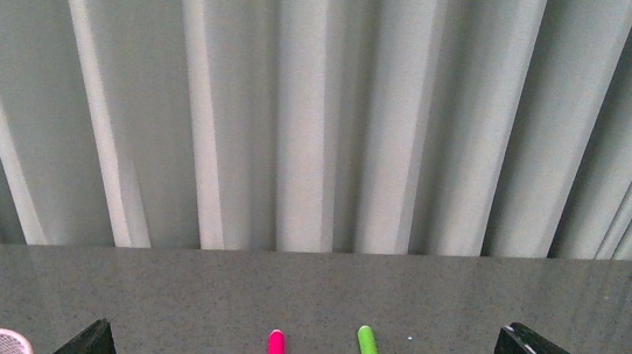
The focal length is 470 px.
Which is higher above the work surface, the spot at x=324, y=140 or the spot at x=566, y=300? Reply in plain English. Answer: The spot at x=324, y=140 is higher.
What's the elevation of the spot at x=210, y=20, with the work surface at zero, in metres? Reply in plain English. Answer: It's 0.30 metres up.
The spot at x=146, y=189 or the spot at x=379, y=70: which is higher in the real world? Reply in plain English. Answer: It's the spot at x=379, y=70.
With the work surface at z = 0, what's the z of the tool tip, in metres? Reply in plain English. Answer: The tips are 0.27 metres up.
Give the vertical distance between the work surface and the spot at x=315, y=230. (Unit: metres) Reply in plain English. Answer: Its height is 0.03 metres.
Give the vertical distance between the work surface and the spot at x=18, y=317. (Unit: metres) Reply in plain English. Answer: Its height is 0.00 metres.
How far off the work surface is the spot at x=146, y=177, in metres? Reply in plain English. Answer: It's 0.10 metres up.
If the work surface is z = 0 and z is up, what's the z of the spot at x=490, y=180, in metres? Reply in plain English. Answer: It's 0.11 metres up.
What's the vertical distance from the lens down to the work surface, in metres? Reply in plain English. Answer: It's 0.34 metres up.
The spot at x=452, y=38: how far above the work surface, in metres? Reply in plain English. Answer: Its height is 0.27 metres.
